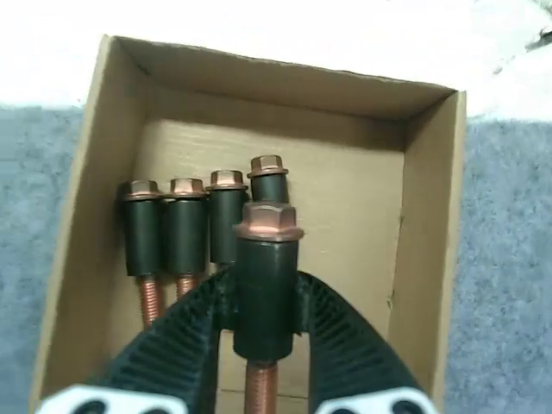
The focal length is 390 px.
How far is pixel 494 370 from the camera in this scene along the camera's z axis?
208 millimetres

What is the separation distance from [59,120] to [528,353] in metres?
0.276

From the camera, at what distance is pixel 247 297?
0.372 feet

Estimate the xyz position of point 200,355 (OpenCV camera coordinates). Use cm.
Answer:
(-1.9, 3.3, 8.8)

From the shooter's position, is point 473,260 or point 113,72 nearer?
point 113,72

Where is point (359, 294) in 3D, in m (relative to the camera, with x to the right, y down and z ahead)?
(0.038, 0.045, 0.203)

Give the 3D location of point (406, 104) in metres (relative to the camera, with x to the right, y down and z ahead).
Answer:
(0.058, -0.050, 0.189)

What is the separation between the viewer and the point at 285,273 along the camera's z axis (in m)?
0.114

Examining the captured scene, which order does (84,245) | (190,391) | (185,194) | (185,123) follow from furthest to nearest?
(185,123), (185,194), (84,245), (190,391)

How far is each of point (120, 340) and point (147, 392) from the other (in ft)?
0.427

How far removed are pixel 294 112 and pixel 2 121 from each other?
0.489 feet

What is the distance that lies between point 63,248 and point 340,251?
0.414ft

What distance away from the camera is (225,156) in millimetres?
204

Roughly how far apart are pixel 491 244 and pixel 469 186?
0.110 ft

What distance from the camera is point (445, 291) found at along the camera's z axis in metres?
0.158

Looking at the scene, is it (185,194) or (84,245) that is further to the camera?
(185,194)

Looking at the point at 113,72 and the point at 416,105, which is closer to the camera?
the point at 113,72

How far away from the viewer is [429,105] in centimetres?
18.7

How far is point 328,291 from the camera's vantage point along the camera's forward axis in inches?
4.57

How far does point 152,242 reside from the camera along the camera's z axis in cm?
18.1

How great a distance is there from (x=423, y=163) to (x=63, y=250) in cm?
16.0

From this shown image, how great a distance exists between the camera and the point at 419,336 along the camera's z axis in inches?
6.74

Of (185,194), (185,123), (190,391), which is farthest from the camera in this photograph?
(185,123)
